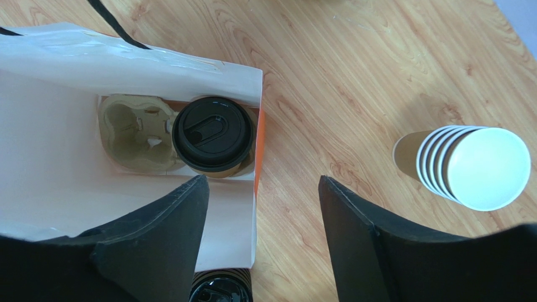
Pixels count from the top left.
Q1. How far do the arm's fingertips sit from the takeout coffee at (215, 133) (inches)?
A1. 6.1 in

